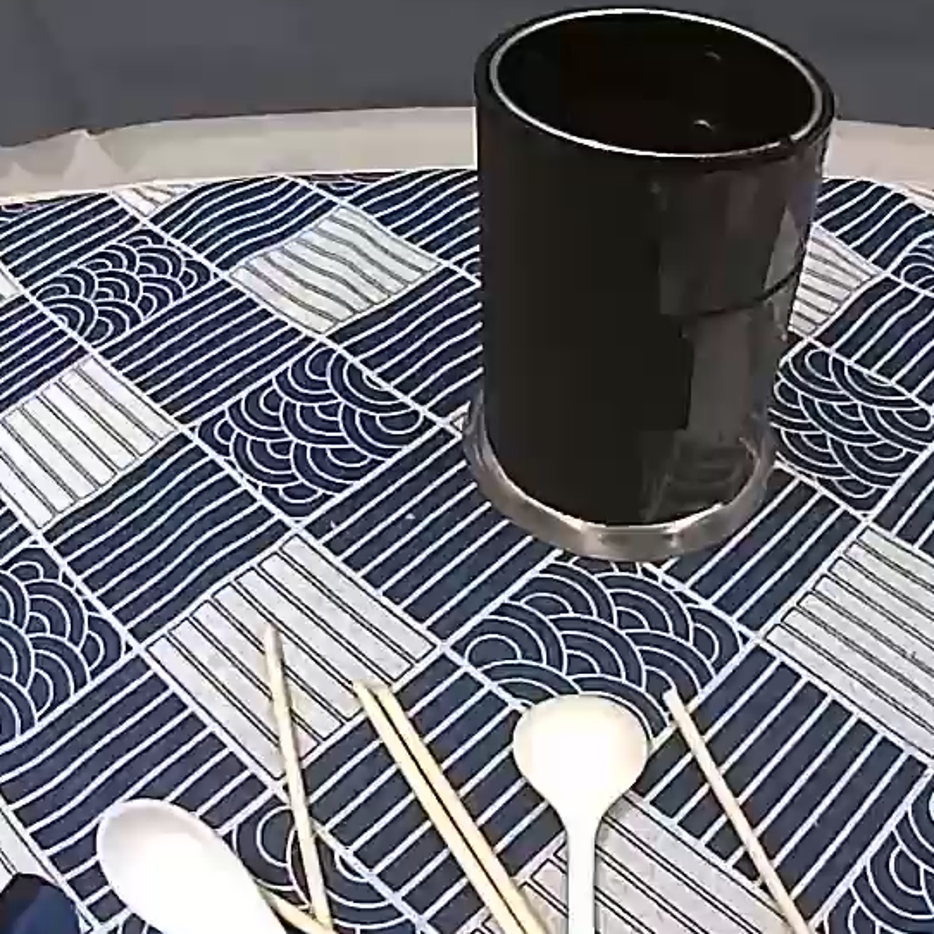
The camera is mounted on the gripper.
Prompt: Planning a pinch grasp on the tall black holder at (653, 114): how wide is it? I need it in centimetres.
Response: approx. 9.7 centimetres

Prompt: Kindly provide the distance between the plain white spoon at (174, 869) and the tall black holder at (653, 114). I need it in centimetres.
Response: approx. 28.5 centimetres

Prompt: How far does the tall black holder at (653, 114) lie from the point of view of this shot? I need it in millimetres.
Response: approx. 332 millimetres

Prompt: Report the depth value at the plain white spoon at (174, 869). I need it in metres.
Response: approx. 0.291 metres

